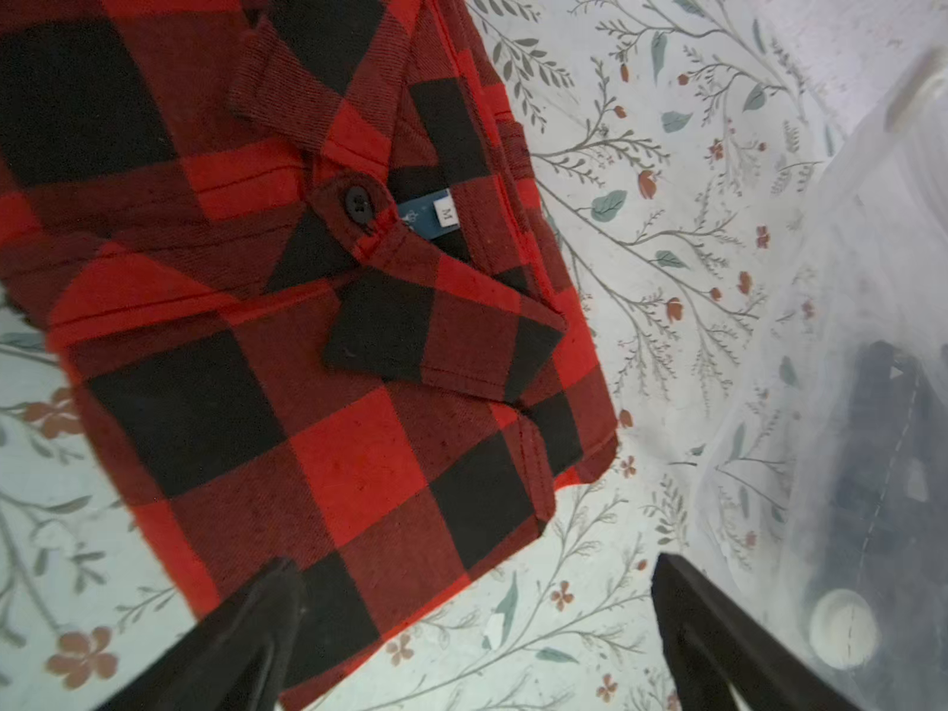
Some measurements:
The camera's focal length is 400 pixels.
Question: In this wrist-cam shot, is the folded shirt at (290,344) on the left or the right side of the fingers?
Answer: left

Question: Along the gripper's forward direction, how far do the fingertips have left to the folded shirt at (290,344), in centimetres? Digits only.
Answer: 6.2

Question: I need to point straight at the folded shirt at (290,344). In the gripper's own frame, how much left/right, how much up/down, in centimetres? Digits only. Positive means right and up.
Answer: [-6.8, 2.8]

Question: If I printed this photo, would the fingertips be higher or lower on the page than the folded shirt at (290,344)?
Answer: lower

